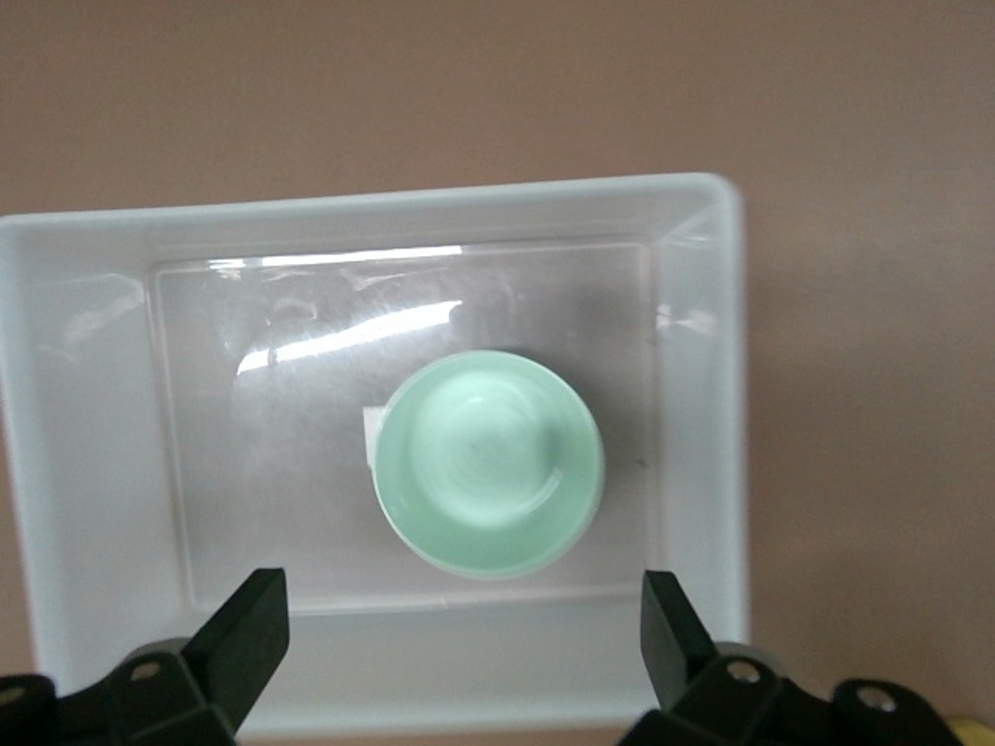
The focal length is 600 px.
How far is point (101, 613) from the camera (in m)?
0.306
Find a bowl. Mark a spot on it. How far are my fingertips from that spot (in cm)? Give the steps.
Where the fingertips would meet: pixel (464, 607), depth ≈ 16.4 cm
Bowl: pixel (488, 459), depth ≈ 35.6 cm
Ahead = object depth − fingertip depth = 35.6 − 16.4 = 19.2 cm
Right of the fingertips ≈ 0.2 cm
Down from the fingertips ≈ -1.5 cm
Straight-line distance = √(ahead² + right² + down²) = √(19.2² + 0.2² + (-1.5)²) = 19.3 cm
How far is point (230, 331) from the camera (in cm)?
34.8
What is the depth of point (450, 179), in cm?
34.1
